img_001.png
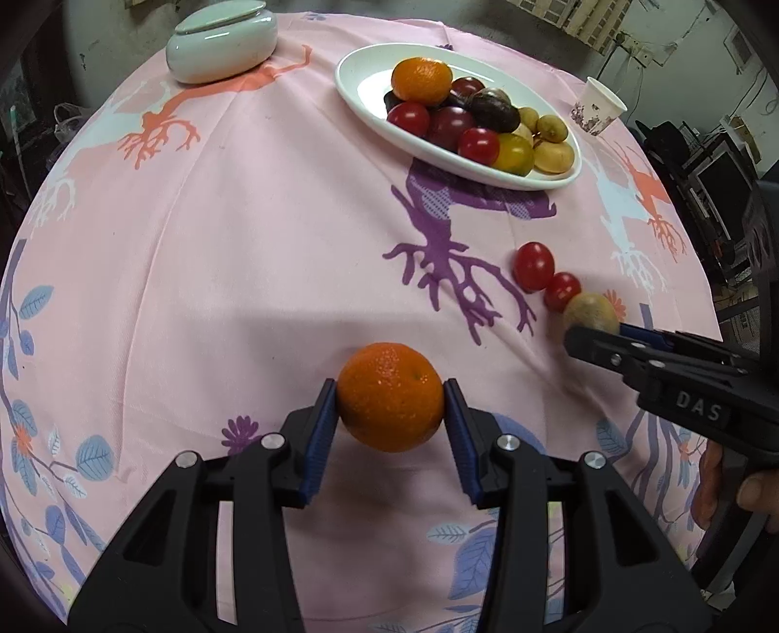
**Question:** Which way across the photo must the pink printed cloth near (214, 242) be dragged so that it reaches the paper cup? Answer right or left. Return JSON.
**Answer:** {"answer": "right"}

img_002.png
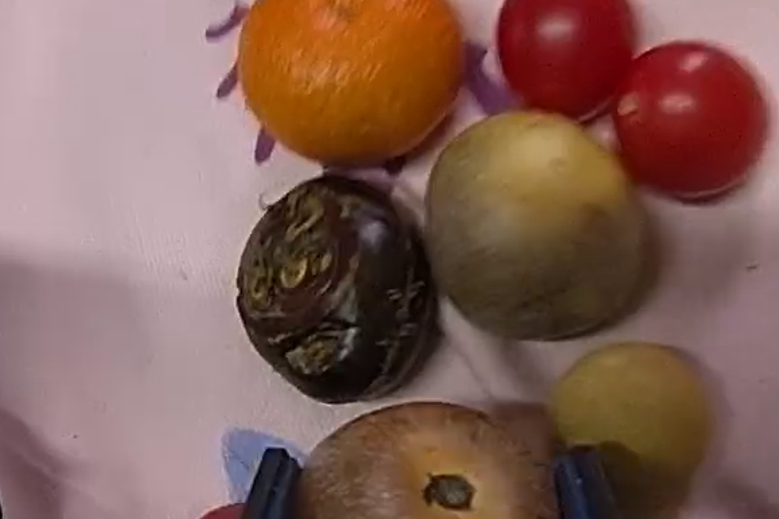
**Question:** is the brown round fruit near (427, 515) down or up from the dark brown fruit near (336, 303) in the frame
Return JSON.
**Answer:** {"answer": "down"}

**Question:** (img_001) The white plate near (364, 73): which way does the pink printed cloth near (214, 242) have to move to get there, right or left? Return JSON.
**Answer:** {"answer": "right"}

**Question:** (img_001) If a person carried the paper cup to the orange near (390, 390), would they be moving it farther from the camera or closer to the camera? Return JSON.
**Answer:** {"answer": "closer"}

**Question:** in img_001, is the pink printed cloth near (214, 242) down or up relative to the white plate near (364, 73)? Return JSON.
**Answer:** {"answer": "down"}

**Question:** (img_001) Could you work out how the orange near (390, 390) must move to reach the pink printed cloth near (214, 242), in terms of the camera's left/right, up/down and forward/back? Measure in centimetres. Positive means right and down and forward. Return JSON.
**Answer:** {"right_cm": -10.6, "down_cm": -6.9, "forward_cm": 5.5}

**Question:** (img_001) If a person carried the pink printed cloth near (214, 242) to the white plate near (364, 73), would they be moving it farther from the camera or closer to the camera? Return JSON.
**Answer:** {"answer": "farther"}

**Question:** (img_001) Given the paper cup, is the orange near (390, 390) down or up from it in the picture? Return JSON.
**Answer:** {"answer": "down"}

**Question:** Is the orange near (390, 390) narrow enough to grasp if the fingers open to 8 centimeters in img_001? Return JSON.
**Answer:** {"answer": true}

